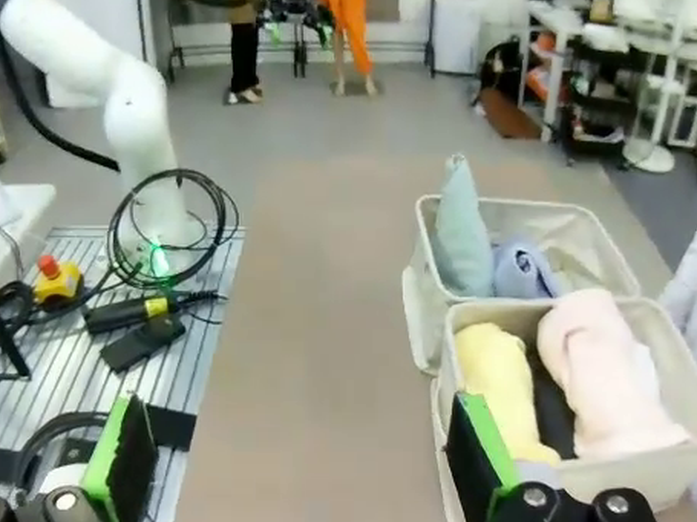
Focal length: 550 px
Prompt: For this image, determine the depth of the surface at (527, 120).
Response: 341.9 centimeters

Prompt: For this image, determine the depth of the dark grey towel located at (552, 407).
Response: 55.6 centimeters

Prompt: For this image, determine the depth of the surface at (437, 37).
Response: 389.1 centimeters

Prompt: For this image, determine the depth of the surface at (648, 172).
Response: 302.3 centimeters

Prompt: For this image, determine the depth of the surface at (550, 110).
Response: 315.4 centimeters

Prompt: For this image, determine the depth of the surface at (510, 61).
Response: 357.3 centimeters

